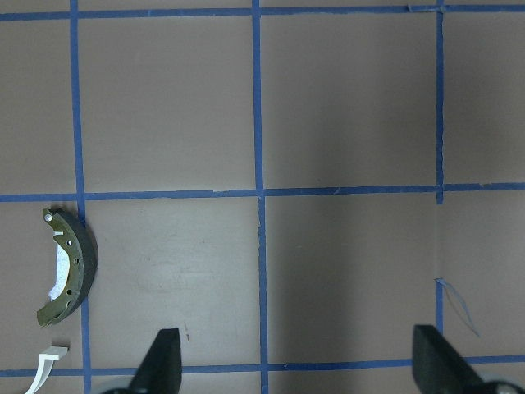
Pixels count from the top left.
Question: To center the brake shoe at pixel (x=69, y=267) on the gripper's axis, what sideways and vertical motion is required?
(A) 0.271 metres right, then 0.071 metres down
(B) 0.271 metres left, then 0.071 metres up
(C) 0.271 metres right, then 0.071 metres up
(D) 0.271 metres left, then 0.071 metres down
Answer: D

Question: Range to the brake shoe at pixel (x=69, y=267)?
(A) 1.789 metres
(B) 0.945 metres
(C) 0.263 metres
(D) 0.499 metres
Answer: D

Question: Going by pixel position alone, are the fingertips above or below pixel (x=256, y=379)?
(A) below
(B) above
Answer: B

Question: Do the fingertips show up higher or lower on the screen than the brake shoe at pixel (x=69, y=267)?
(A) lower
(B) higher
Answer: A

